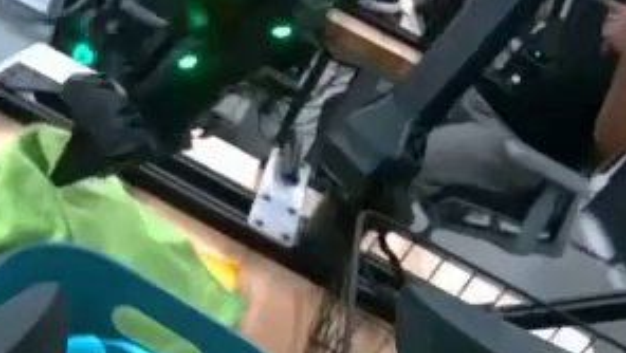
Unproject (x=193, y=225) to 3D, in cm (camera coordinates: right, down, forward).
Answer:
(-11.9, 4.8, 66.6)

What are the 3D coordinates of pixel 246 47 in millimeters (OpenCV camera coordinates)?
(-44, -81, 436)

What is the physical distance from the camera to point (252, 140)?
2730mm

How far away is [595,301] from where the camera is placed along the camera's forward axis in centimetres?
67.6

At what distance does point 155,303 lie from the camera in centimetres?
38.7

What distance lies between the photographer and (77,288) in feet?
1.260

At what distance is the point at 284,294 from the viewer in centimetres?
65.0

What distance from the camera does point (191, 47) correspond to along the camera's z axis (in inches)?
16.44

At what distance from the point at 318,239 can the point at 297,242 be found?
2.1 centimetres

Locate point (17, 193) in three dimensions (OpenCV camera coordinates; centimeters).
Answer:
(-22.3, 1.2, 48.8)

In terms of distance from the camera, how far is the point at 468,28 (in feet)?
2.023

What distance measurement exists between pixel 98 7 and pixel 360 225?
322mm

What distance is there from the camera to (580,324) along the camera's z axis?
68.3 cm

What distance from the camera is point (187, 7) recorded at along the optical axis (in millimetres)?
395
